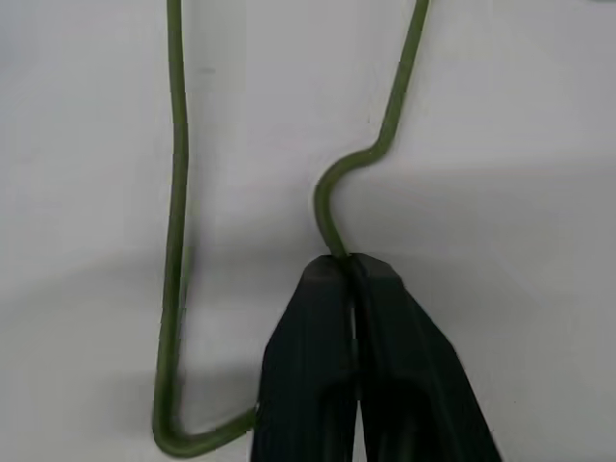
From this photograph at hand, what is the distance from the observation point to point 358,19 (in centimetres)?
10.8

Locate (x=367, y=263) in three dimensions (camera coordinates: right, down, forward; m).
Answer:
(0.014, 0.007, 0.082)

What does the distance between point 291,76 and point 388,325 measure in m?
0.07

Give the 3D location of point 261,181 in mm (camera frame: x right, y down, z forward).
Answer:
(-11, -13, 102)

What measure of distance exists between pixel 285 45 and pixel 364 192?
48 millimetres

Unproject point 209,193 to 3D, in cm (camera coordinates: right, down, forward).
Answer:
(-2.5, -1.0, 10.1)

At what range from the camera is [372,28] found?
0.352 ft

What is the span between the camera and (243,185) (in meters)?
0.10

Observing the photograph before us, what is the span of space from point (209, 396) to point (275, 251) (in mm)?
39

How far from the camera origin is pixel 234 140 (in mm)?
104

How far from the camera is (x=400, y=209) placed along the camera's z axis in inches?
3.89

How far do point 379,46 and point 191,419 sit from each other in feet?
0.36

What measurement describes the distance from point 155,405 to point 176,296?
2.6 centimetres

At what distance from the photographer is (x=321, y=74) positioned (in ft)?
0.35

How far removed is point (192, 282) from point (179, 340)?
15 millimetres

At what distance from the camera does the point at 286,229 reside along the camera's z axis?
0.327 feet

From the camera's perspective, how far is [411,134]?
102 millimetres

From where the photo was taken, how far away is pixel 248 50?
0.11m
